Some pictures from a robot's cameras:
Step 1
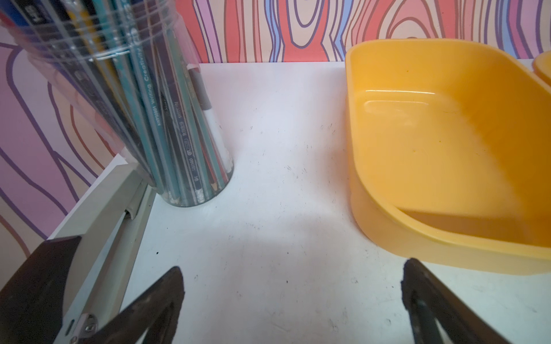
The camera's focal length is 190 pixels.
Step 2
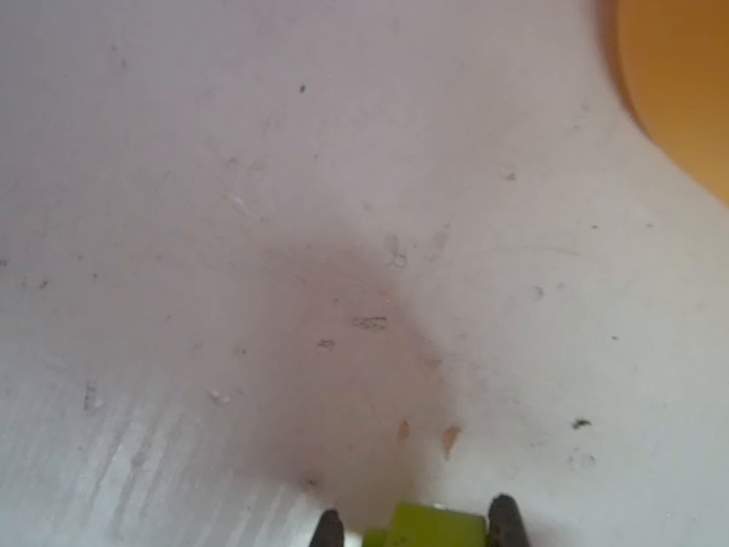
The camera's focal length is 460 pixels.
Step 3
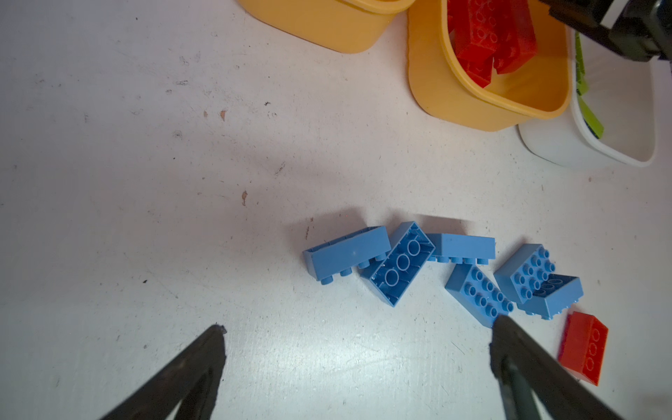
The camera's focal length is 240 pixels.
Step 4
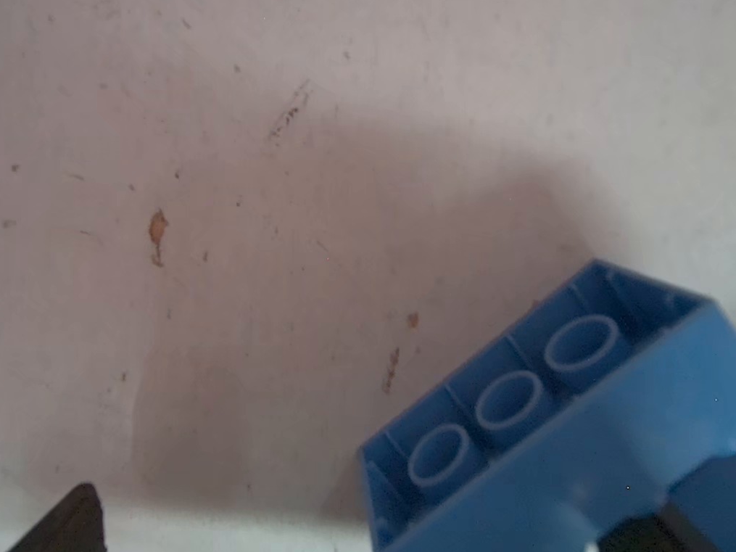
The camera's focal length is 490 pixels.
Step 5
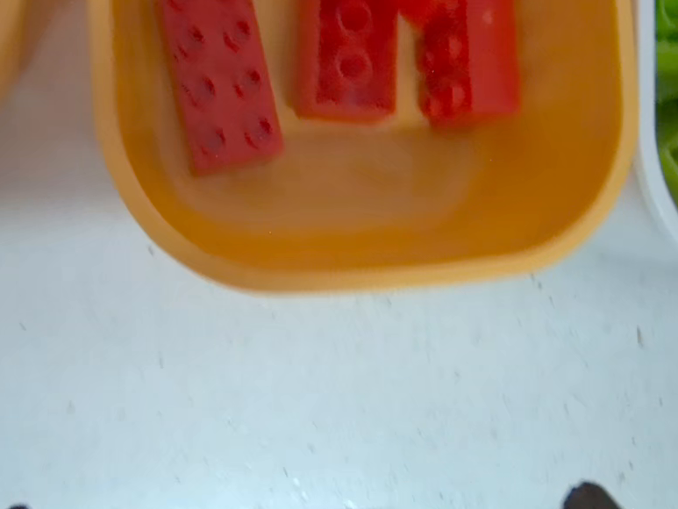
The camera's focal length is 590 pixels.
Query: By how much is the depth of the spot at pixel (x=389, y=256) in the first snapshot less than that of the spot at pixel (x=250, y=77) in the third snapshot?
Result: 42 millimeters.
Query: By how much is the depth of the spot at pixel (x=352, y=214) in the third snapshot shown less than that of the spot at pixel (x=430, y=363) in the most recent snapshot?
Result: 35 millimeters.
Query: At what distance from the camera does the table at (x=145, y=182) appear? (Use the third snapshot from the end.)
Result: About 165 millimeters.
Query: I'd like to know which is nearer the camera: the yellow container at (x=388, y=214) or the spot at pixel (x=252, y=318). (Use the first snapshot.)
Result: The yellow container at (x=388, y=214).
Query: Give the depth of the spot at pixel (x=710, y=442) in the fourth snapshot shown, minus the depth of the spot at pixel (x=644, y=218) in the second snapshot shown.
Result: -26 millimeters.
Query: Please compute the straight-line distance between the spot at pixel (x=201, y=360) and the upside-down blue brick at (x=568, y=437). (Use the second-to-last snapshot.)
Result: About 70 millimeters.
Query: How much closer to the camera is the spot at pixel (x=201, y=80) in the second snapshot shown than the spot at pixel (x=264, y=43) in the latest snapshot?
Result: 120 millimeters.
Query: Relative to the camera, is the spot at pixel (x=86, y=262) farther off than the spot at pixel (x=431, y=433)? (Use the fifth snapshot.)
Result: No.
